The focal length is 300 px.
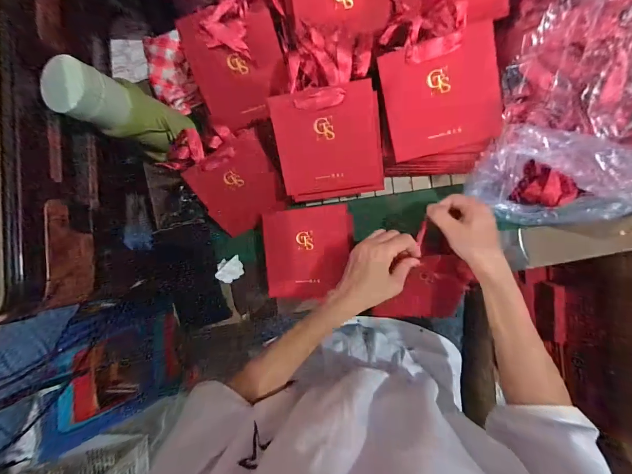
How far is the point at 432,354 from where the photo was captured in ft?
1.84

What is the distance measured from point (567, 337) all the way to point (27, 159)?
1042 millimetres

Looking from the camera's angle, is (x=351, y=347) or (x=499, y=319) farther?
(x=351, y=347)

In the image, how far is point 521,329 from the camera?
36.4cm

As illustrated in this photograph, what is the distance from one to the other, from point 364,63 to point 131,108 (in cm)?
33.0

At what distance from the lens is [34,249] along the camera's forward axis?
14.09 inches

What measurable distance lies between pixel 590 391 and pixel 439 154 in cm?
69.1

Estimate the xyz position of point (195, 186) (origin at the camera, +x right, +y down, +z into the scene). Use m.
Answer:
(-0.199, -0.083, 0.492)

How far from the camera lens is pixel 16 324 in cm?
52.8

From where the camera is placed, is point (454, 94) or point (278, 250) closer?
point (454, 94)

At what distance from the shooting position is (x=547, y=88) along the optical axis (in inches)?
15.16

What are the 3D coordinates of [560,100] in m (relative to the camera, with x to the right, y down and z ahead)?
(0.312, -0.175, 0.382)

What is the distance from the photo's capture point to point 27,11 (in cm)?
37.1

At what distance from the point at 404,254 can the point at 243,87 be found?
35.5 cm

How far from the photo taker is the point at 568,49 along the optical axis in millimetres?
364

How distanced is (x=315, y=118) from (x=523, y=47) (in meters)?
0.28

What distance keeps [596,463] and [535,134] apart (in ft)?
1.18

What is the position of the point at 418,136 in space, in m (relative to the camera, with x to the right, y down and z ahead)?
(0.142, -0.139, 0.412)

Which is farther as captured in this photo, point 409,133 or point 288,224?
point 288,224

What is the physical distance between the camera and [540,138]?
1.178 ft

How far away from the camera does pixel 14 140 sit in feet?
1.13
